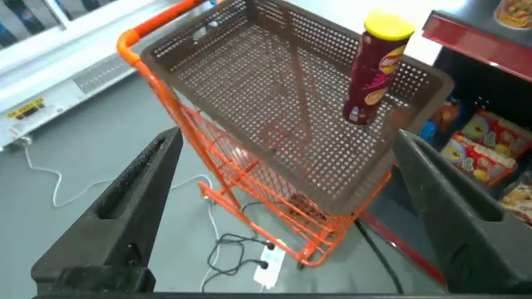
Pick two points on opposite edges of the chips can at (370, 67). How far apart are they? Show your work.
Real size ≈ 6.5 cm
Opposite edges: (354, 60), (392, 77)
Size in the image = √((392 - 354)² + (77 - 60)²) = 42 px
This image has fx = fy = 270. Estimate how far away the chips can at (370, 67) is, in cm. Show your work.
Distance = focal length · real size / size in the image = 270 · 6.5 / 42 = 41.8 cm
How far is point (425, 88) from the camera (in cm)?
52.2
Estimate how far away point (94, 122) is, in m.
1.617
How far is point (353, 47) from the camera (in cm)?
58.1
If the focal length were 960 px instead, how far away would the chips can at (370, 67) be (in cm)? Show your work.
Distance = focal length · real size / size in the image = 960 · 6.5 / 42 = 148.6 cm
